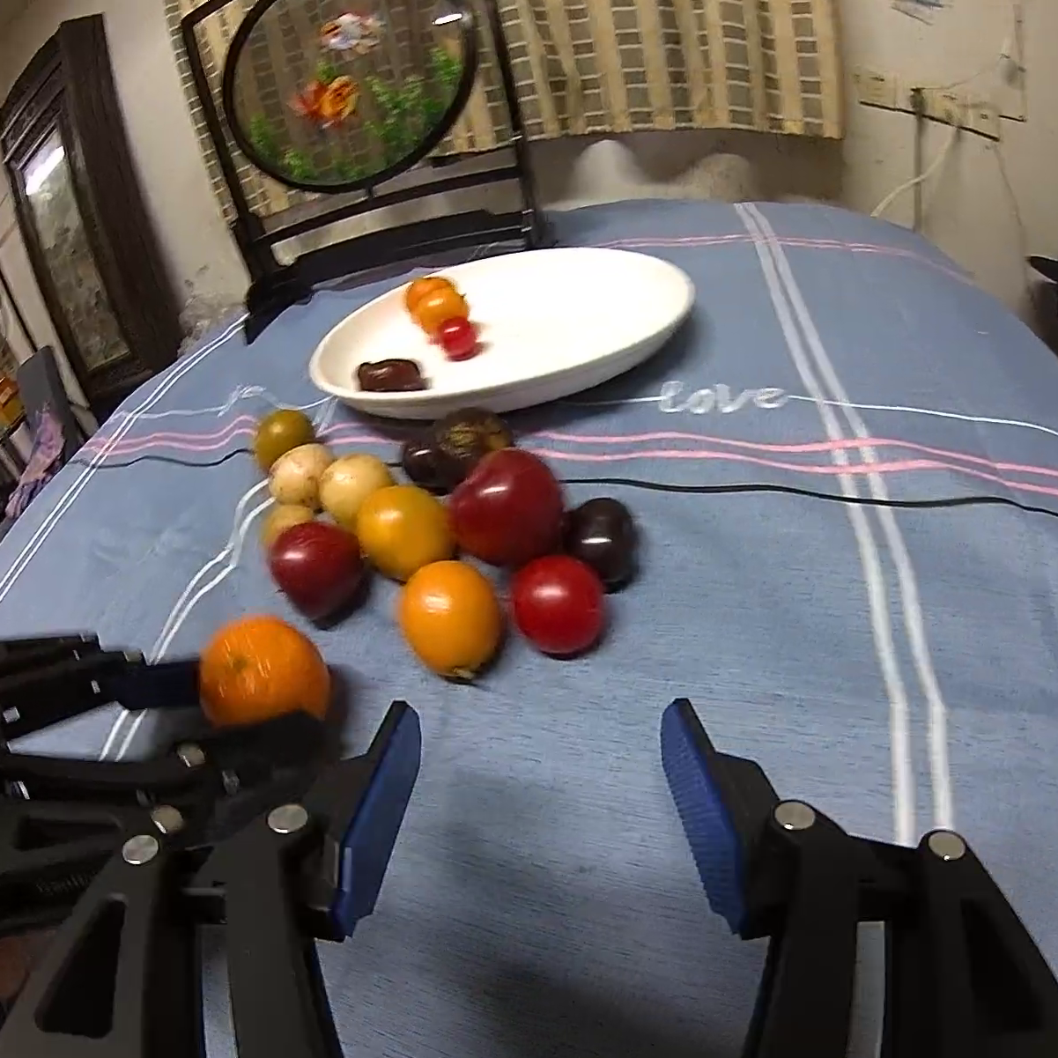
If a tool must reach the small orange at (260, 669) from the side facing the red fruit at (505, 511), is that left or right, from the camera's view?
(a) left
(b) right
Answer:
(b)
Suppose the small orange at (260, 669) slid a tiny bit left within the picture. Would its on-screen distance from the small red tomato at (558, 598) grow?
(a) yes
(b) no
Answer:
(a)
